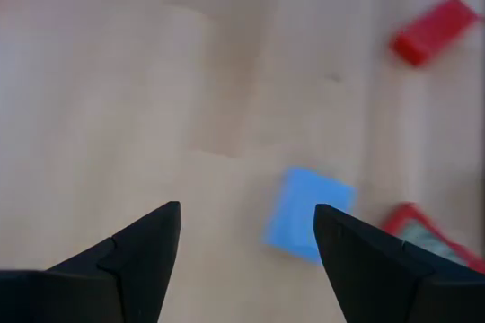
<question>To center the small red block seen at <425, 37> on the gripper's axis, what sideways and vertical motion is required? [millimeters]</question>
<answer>159 mm to the right / 73 mm up</answer>
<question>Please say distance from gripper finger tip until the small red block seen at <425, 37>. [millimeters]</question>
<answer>238 mm</answer>
